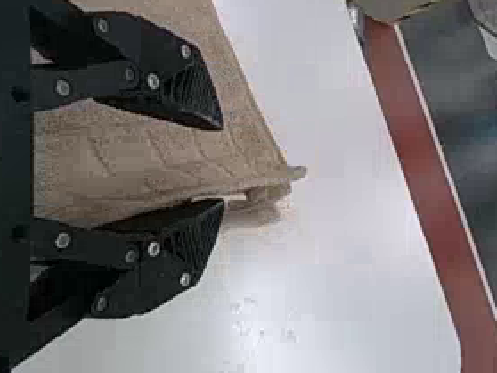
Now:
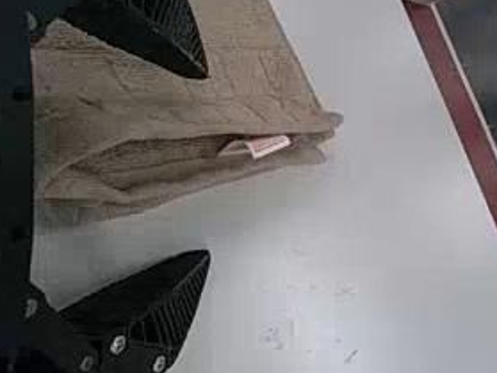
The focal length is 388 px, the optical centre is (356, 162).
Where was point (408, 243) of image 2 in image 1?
[349, 282]
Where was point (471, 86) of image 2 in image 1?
[427, 105]
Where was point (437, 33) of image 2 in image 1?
[398, 52]
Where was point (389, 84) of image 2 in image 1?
[342, 131]
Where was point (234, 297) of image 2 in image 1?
[186, 341]
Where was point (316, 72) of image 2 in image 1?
[274, 123]
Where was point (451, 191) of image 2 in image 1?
[392, 231]
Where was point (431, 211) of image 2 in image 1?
[373, 250]
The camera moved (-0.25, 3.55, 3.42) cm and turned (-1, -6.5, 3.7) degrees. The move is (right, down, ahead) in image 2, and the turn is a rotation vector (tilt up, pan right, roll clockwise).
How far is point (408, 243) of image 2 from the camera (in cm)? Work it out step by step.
Match in image 1: (349, 282)
Lens distortion: small
With the camera's turn undone = (349, 282) rotated by (1, 6.5, -3.7) degrees = (401, 274)
Shift in y = 274 - 243 = 31 px
Pixels from centre = 274 - 162 = 112 px
Depth = (focal length × move down - pixels from centre × move ahead) / shift = (388 × 3.55 - 112 × 3.42) / 31 = (1377.4 - 383.04) / 31 = 994.36 / 31 = 32.1 cm
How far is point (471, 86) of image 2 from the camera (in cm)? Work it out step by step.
Match in image 1: (427, 105)
Lens distortion: small
With the camera's turn undone = (427, 105) rotated by (1, 6.5, -3.7) degrees = (470, 90)
Shift in y = 90 - 86 = 4 px, too small to triangulate
Depth by eye ≈ 309.2 cm
